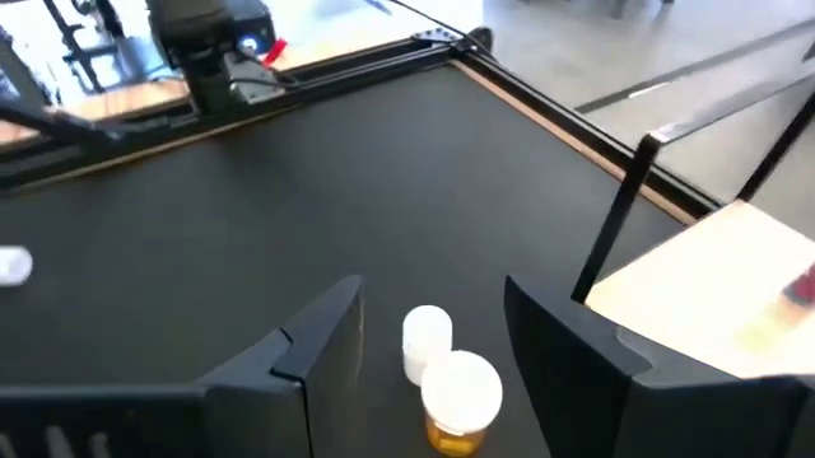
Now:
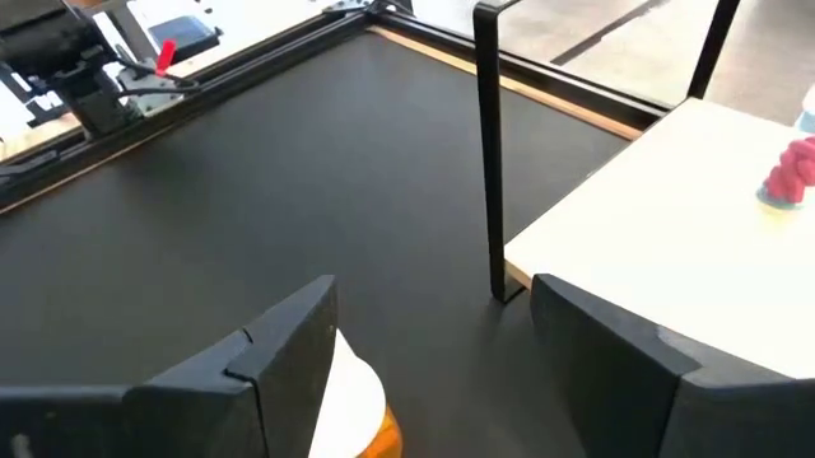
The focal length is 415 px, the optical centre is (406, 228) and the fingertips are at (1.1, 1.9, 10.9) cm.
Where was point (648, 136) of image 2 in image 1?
[700, 228]
